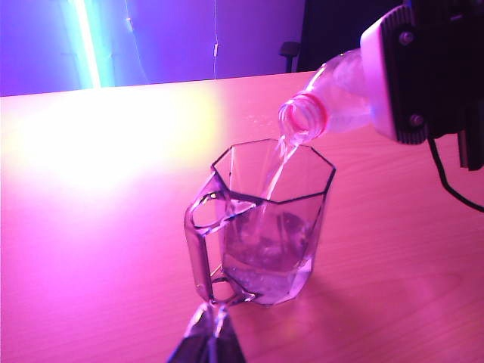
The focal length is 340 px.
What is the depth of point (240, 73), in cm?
192.5
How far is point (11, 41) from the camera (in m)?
1.50
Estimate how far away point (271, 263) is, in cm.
22.5
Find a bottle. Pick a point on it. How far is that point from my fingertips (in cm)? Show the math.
Where the fingertips would meet: at (214, 320), depth ≈ 9.5 cm
Bottle: at (333, 103), depth ≈ 23.4 cm
Forward = object depth − fingertip depth = 23.4 − 9.5 = 13.9 cm
Right of the fingertips ≈ 6.7 cm
Down from the fingertips ≈ -9.1 cm
Distance = √(forward² + right² + down²) = √(13.9² + 6.7² + (-9.1)²) = 17.9 cm
